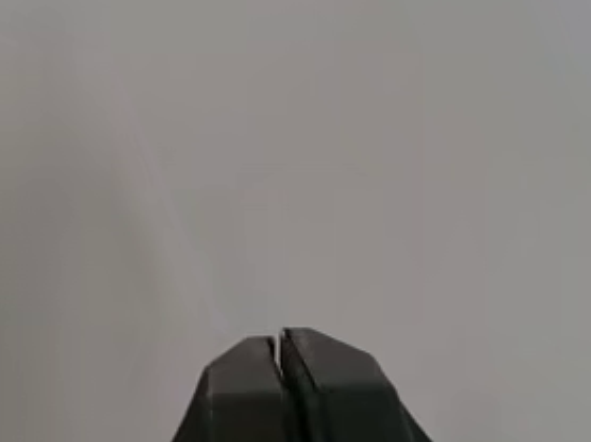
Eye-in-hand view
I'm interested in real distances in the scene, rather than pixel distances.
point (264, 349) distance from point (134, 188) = 7.2 centimeters
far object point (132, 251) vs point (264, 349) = Point (132, 251)
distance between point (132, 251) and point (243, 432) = 8.3 centimeters
